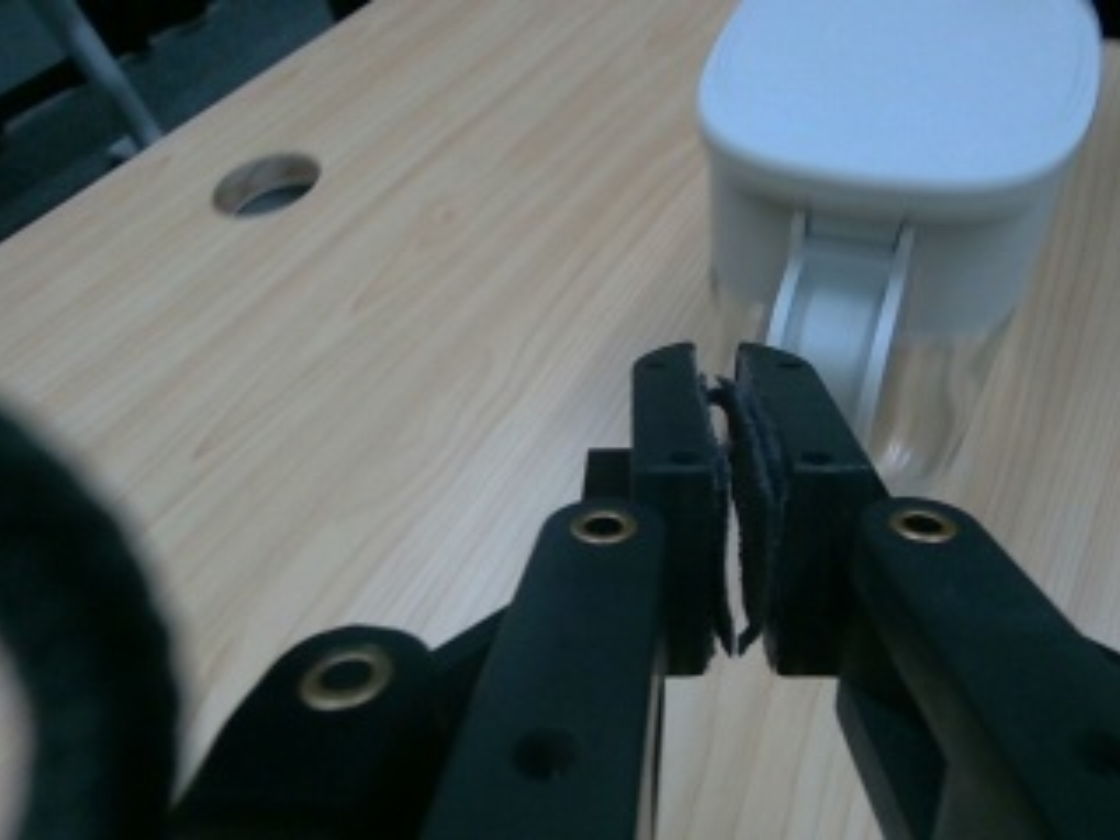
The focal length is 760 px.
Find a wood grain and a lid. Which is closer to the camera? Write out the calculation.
Wood grain: at (320, 376), depth ~ 26.9 cm
Lid: at (915, 96), depth ~ 13.8 cm
Compare the depths: 13.8 < 26.9
Closer: lid
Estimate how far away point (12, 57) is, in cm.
135.7
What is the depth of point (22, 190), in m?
1.56
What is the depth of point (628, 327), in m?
0.27
